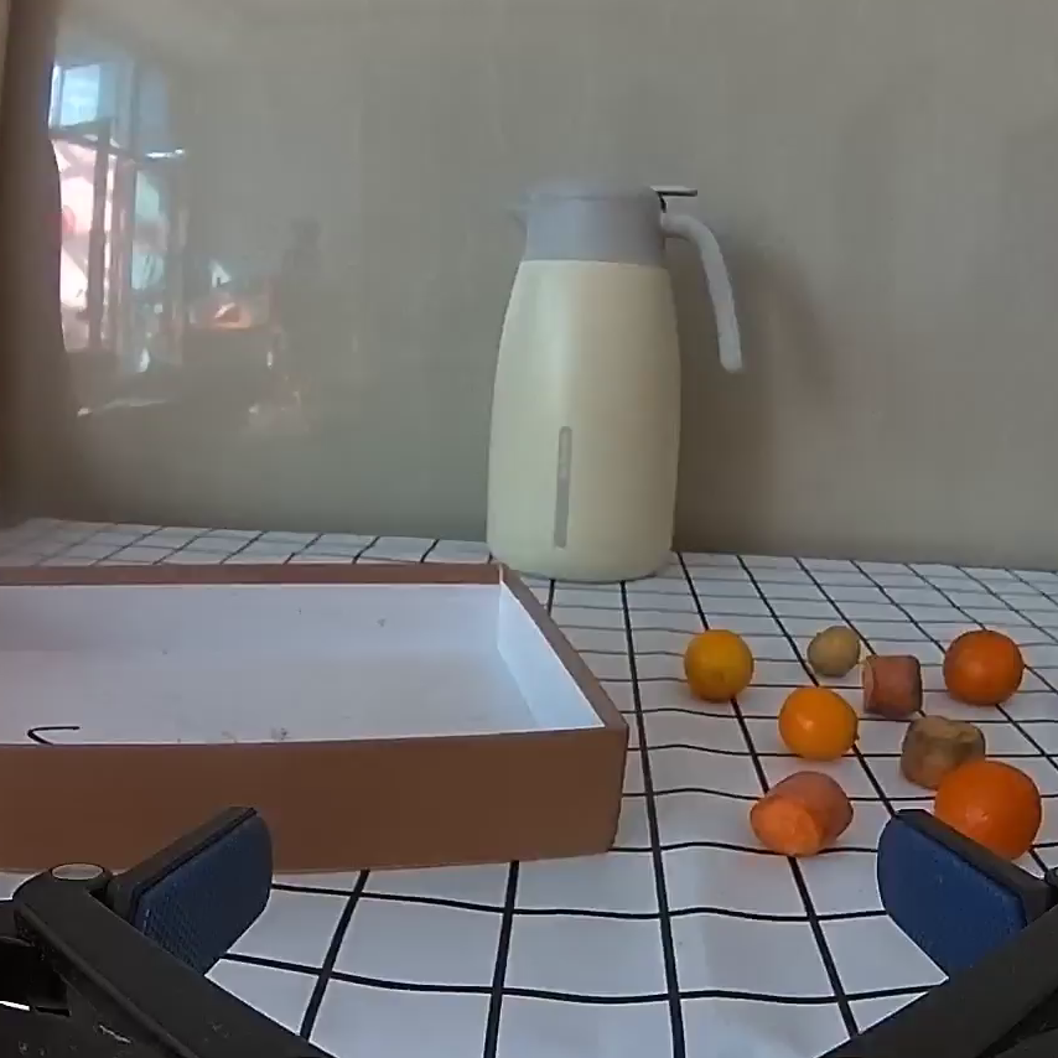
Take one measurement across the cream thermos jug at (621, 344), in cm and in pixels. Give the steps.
Actual size ≈ 27.1 cm
Endpoints: (593, 580), (640, 189)
Size in pixels = √((640 − 593)² + (580 − 189)²) = 394 px
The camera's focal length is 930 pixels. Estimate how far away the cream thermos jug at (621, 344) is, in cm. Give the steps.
Distance = focal length × actual size / size in pixels = 930 × 27.1 / 394 = 64.0 cm
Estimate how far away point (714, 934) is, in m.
0.264
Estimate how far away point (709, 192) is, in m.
0.703
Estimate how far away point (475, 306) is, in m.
0.732
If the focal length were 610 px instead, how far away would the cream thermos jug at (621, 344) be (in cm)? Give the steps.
Distance = focal length × actual size / size in pixels = 610 × 27.1 / 394 = 42.0 cm
